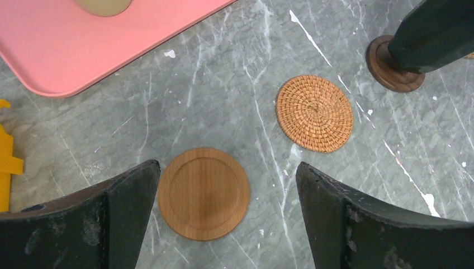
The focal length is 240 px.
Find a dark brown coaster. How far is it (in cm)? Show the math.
Location: (394, 69)
Edges: (370, 42), (411, 90)
Size in pixels = √((411 − 370)² + (90 − 42)²) = 63 px
Real size ≈ 8.7 cm
Distance from the camera = focal length × real size / size in pixels = 240 × 8.7 / 63 = 33.1 cm
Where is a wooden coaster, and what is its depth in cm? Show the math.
Location: (203, 193)
Edges: (204, 148), (204, 240)
Size in pixels = 240 − 148 = 92 px
Real size ≈ 8.9 cm
Distance from the camera = focal length × real size / size in pixels = 240 × 8.9 / 92 = 23.2 cm
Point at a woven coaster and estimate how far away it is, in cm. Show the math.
Location: (314, 114)
Edges: (276, 99), (353, 127)
Size in pixels = √((353 − 276)² + (127 − 99)²) = 82 px
Real size ≈ 10.1 cm
Distance from the camera = focal length × real size / size in pixels = 240 × 10.1 / 82 = 29.6 cm
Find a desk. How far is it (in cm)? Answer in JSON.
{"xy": [224, 83], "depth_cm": 28.4}
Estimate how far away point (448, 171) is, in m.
0.305
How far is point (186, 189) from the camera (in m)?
0.237
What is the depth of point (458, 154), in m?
0.315
